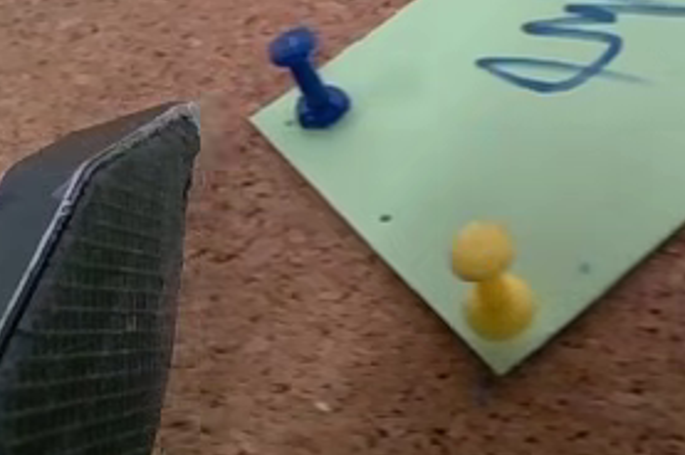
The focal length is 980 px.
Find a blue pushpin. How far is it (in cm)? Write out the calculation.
Location: (325, 102)
Edges: (285, 32), (331, 125)
Size in pixels = sqrt((331 - 285)^2 + (125 - 32)^2) = 104 px
True size: about 1.4 cm
Depth = focal length * true size / size in pixels = 980 * 1.4 / 104 = 13.2 cm
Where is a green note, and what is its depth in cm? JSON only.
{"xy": [582, 85], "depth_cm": 12.9}
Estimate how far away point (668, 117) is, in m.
0.124
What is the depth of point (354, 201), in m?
0.123
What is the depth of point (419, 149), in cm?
12.7
